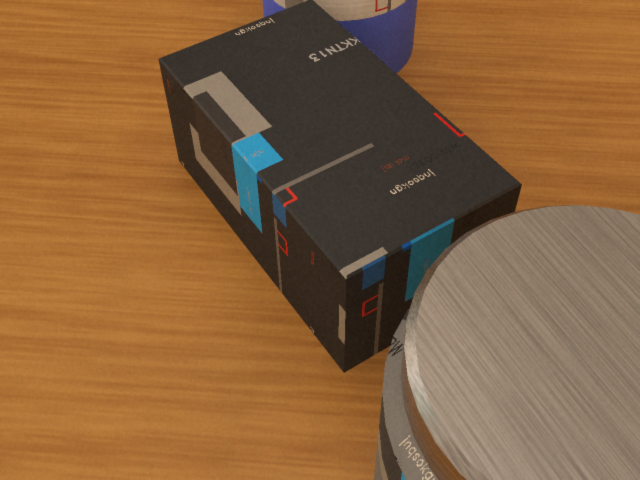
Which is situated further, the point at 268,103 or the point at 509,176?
the point at 268,103

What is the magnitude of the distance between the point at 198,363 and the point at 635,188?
201 millimetres

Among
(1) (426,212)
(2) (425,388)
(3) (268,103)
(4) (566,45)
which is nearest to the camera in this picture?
(2) (425,388)

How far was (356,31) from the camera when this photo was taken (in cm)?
37.0

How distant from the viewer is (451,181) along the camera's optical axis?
10.85 inches

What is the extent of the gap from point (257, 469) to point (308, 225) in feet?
0.275

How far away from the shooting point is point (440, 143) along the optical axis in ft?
0.943

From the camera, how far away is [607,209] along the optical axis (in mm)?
180

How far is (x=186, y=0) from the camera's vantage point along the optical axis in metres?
0.445

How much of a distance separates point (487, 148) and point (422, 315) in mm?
221

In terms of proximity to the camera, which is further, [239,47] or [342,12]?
[342,12]

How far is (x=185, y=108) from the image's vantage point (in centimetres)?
31.9

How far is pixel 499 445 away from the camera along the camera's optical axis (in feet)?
0.473

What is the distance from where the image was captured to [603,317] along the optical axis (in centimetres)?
16.1

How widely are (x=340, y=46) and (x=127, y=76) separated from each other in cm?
13.1

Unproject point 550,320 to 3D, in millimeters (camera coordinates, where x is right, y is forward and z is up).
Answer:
(46, 161, -16)

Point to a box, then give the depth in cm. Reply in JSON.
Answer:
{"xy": [328, 170], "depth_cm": 27.9}

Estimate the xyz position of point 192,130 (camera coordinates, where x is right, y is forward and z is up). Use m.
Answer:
(-0.051, 0.324, 0.044)
